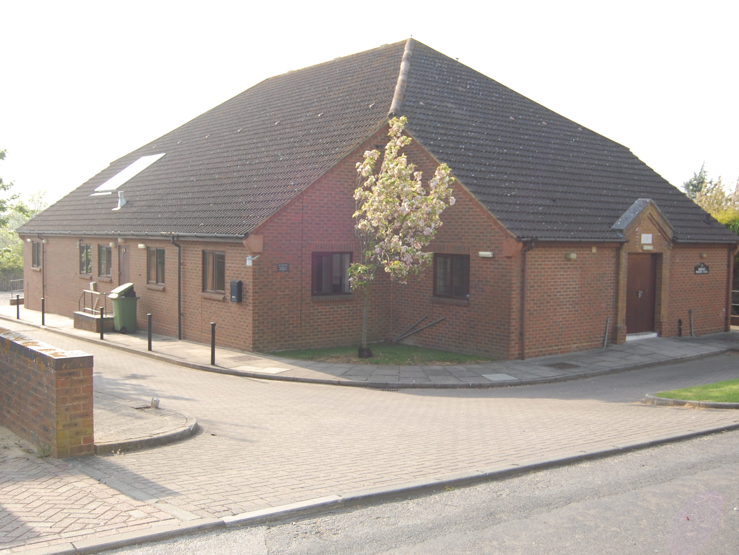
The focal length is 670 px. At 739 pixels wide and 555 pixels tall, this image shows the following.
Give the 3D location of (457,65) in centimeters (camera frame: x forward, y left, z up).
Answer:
(2218, -290, 698)

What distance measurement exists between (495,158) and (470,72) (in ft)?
18.0

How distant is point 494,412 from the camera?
1078 centimetres

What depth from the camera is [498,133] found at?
19.3 m

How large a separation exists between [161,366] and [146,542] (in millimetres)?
10198

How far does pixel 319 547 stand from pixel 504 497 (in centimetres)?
212

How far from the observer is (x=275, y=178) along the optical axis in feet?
58.6

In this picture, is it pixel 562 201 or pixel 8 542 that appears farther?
pixel 562 201

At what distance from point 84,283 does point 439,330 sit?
14091 millimetres

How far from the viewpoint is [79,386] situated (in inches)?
287

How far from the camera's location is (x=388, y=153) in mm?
15054

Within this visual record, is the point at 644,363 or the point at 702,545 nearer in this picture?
the point at 702,545

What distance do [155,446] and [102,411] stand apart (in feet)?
5.92

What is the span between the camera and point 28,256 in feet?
95.4

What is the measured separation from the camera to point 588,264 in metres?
16.8

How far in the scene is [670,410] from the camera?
424 inches

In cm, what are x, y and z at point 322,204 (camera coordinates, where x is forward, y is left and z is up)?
(1700, 117, 183)

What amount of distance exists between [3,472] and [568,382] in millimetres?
10552

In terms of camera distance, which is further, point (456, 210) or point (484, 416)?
point (456, 210)

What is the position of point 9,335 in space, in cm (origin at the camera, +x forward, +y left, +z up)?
(882, 471, -75)

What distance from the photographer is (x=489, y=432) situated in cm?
927

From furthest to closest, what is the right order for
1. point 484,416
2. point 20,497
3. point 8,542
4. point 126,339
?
point 126,339, point 484,416, point 20,497, point 8,542

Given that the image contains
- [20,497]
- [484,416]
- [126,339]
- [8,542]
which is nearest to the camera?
[8,542]
